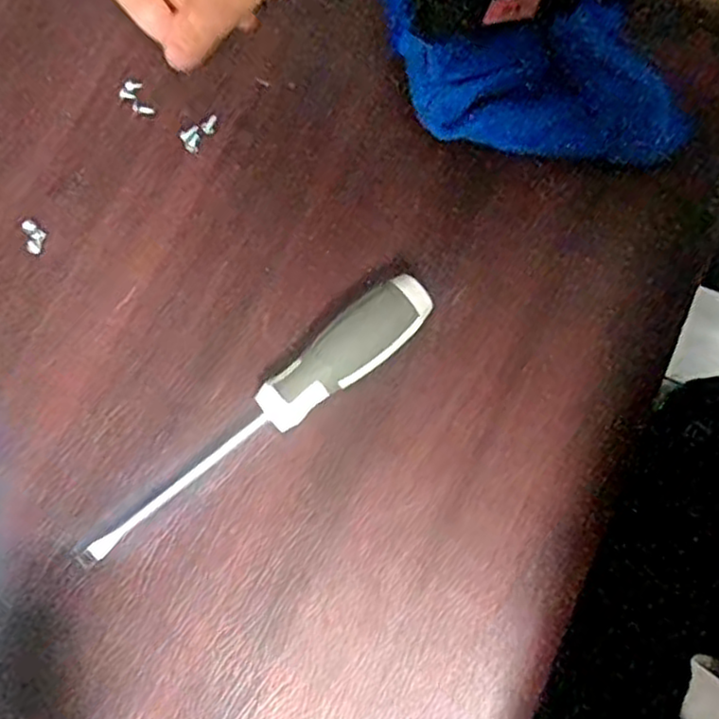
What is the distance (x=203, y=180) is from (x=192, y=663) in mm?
226

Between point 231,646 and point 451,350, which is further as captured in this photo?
point 451,350

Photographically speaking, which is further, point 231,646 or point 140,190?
point 140,190

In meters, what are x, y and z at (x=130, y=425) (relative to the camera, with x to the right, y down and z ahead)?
(-0.106, 0.030, 0.336)

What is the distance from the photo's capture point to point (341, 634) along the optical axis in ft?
1.010

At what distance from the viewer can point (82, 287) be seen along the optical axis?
355mm

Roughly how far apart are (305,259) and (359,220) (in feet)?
0.111

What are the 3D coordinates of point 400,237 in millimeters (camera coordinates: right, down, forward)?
(20, -59, 354)

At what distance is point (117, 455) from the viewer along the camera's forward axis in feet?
1.090

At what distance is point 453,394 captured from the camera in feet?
1.088

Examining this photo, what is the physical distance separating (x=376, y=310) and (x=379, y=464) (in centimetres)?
6.8

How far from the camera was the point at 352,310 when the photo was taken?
322 mm

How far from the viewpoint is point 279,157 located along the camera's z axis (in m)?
0.366

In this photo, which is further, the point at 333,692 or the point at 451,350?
the point at 451,350

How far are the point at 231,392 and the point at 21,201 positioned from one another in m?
0.149

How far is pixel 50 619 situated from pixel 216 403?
0.382ft

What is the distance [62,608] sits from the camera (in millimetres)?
314

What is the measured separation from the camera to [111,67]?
15.12 inches

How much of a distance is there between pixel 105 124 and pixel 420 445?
230 mm

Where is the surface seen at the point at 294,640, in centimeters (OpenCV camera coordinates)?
(-2.8, 11.9, 30.8)

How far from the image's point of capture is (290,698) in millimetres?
303
